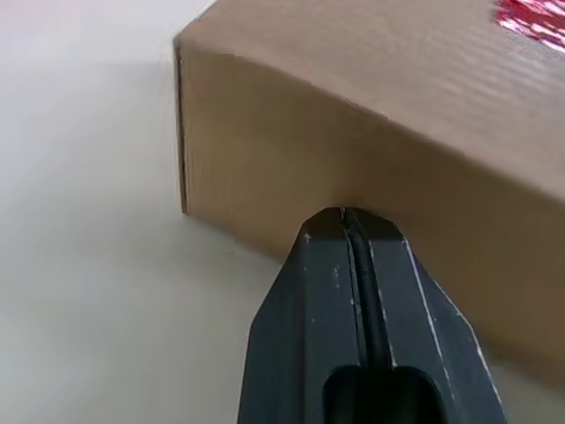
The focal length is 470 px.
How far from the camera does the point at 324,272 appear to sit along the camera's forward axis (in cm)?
6.7

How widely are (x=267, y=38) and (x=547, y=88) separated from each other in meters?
0.06

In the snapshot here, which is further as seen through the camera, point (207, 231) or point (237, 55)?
point (207, 231)

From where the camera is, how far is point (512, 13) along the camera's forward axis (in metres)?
0.11

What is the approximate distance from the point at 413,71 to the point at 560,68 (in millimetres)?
39

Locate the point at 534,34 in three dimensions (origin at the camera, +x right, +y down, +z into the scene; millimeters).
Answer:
(60, -43, 107)

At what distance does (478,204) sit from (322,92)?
3.4 cm

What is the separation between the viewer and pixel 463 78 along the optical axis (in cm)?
9.0

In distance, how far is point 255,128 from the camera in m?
0.09

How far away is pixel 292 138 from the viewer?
0.294 ft

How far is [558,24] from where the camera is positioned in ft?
0.37

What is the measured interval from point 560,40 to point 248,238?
0.293 ft

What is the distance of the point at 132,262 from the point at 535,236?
0.281ft

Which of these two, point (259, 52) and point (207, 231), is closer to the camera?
point (259, 52)

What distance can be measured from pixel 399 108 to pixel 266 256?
0.05 m

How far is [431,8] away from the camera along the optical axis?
106 millimetres

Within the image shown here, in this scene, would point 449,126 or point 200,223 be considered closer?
point 449,126

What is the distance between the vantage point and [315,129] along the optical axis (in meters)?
0.09

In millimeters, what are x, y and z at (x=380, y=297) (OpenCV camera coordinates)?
(13, 12, 63)

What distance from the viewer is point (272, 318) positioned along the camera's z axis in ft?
0.21

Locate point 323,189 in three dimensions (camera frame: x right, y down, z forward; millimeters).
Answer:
(8, -4, 93)
